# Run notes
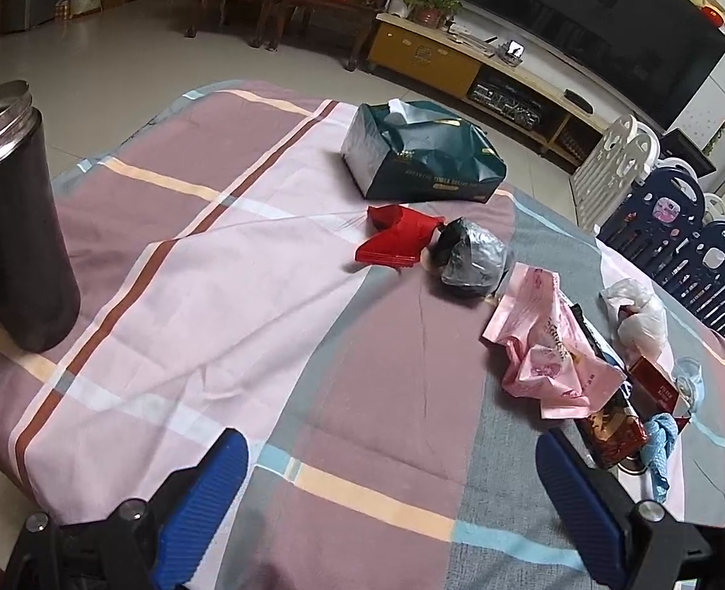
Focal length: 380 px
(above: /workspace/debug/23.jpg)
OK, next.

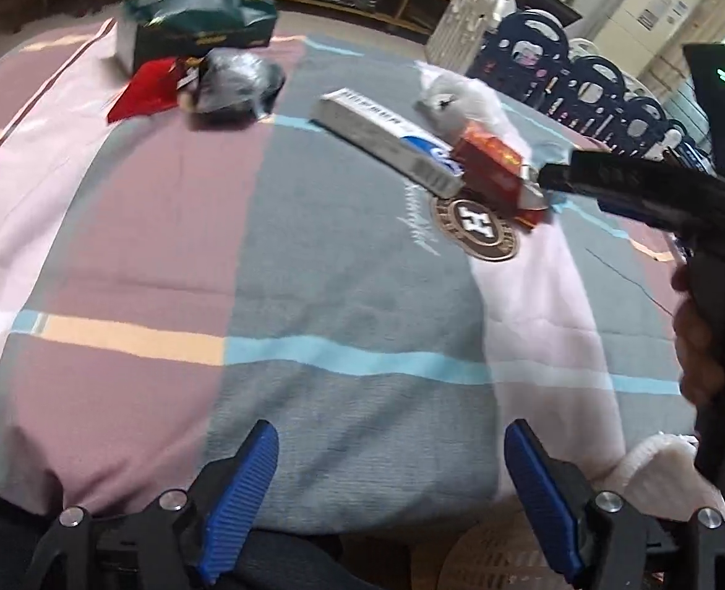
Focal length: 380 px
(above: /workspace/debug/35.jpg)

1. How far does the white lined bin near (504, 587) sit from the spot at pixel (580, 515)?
That's roughly 24.1 centimeters.
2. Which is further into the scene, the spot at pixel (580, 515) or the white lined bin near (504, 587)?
The white lined bin near (504, 587) is the farther one.
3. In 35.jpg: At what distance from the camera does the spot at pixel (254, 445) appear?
Roughly 10.5 centimeters from the viewpoint.
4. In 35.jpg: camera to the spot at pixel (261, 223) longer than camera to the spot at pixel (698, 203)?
yes
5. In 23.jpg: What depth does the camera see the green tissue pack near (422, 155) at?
The camera is 33.8 centimeters from the green tissue pack near (422, 155).
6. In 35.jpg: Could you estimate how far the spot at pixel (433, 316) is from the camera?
About 22.5 centimeters.
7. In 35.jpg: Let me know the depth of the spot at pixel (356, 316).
The camera is 20.7 centimeters from the spot at pixel (356, 316).
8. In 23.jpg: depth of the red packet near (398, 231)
I'd say 28.5 centimeters.
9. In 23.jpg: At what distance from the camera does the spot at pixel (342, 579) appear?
About 15.5 centimeters from the camera.
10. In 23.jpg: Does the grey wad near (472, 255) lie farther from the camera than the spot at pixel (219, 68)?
no
